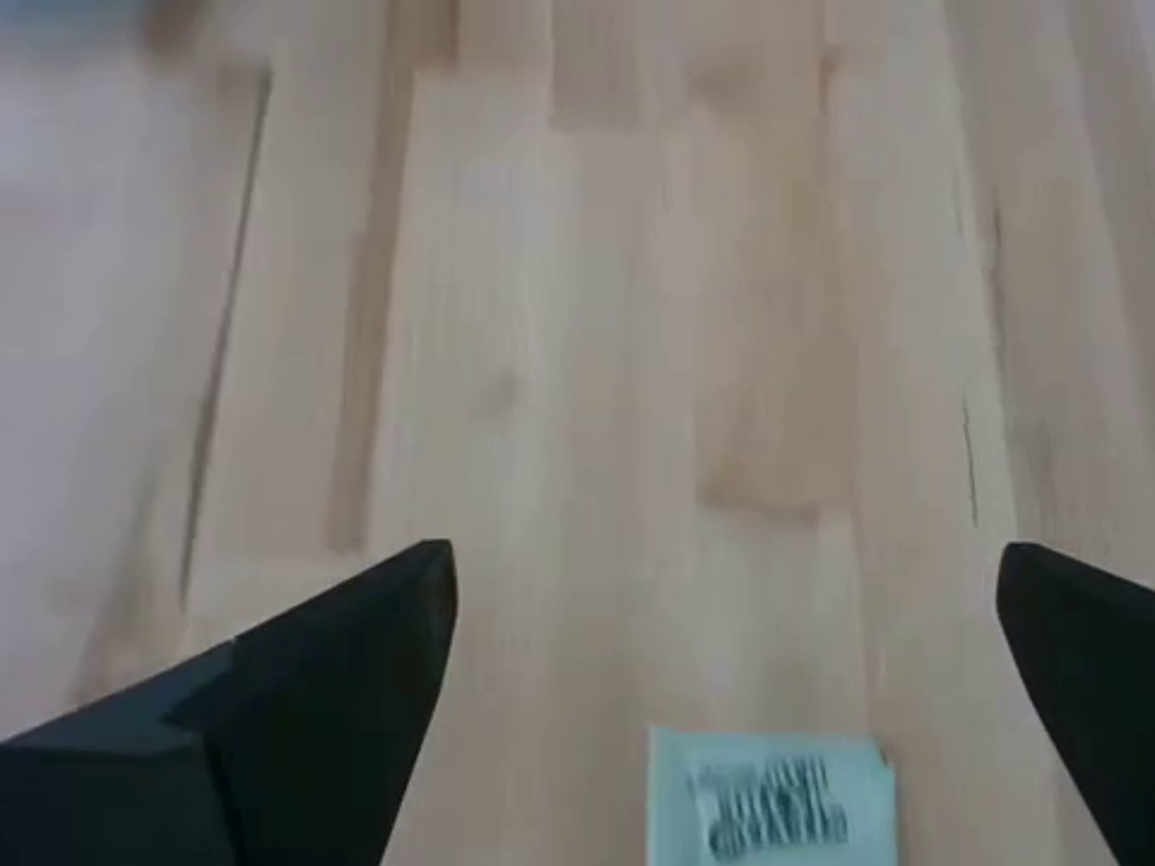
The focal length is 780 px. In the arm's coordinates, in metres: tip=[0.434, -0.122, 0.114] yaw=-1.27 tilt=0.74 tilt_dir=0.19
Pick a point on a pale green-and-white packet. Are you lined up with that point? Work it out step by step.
Pale green-and-white packet: pixel (763, 797)
Going straight down, the gripper lands at: (664, 659)
Error right in the picture ≈ 0.025 m
Error up in the picture ≈ -0.033 m
Picture right, in the arm's axes = (cos(yaw), sin(yaw)) = (cos(-1.27), sin(-1.27)) = (0.296, -0.955)
Picture up, in the arm's axes = (-sin(yaw), cos(yaw)) = (0.955, 0.296)
Move = error right · picture right + error up · picture up = 0.025 · (0.296, -0.955) + (-0.033) · (0.955, 0.296) = (-0.024, -0.034) m
Goal = tip + move = (0.434, -0.122) + (-0.024, -0.034) = (0.410, -0.156) m
Length of the move = √((-0.024)² + (-0.034)²) = 0.042 m
Lined up (within 0.02 m)? 0.042 ≥ 0.02, so no
